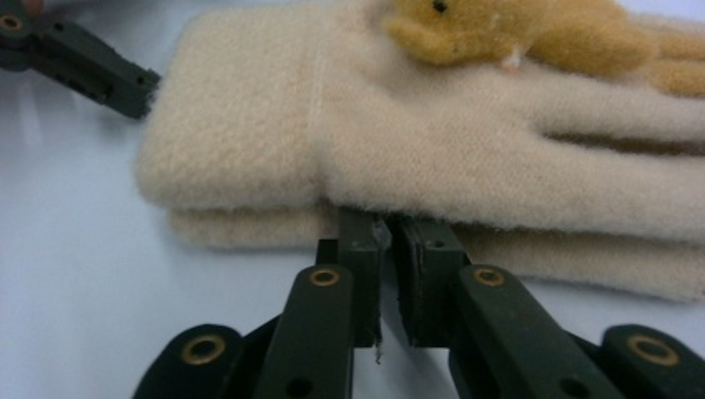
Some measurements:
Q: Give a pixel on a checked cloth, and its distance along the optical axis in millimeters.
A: I can't find the checked cloth in this picture.
Q: Would you say the point at (30, 97) is behind the point at (137, 334), depth-wise, from the camera's view?
A: Yes
Q: Where in the image do you see the stacked cream gloves, and how far from the camera (in millimeters)?
A: (399, 142), 80 mm
